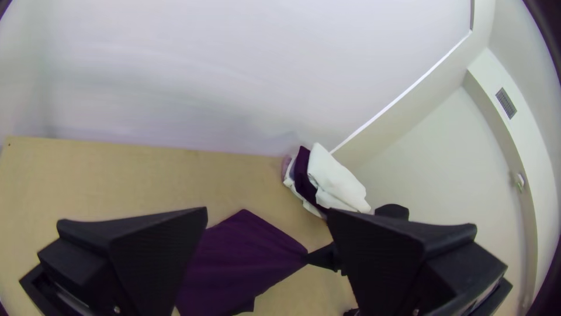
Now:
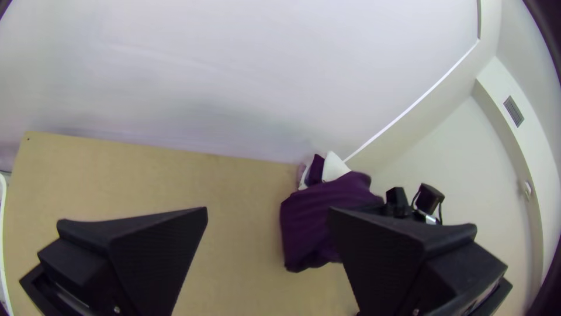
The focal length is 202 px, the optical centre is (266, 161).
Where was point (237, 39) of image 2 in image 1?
[215, 30]
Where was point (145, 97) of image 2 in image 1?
[122, 94]
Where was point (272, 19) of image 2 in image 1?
[252, 7]
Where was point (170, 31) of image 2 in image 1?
[145, 24]
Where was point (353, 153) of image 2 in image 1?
[339, 144]
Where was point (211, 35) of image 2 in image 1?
[188, 27]
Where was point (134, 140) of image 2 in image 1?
[114, 138]
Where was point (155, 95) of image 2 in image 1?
[132, 92]
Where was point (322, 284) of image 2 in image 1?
[311, 279]
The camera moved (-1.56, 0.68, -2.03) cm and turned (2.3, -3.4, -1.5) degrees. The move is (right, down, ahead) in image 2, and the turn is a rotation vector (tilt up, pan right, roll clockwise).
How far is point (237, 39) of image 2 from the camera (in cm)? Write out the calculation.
In image 1: (215, 30)
Lens distortion: too large to triangulate
Depth by eye ≈ 39.5 cm
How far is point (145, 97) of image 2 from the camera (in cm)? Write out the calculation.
In image 1: (122, 94)
Lens distortion: too large to triangulate
Depth by eye ≈ 43.4 cm
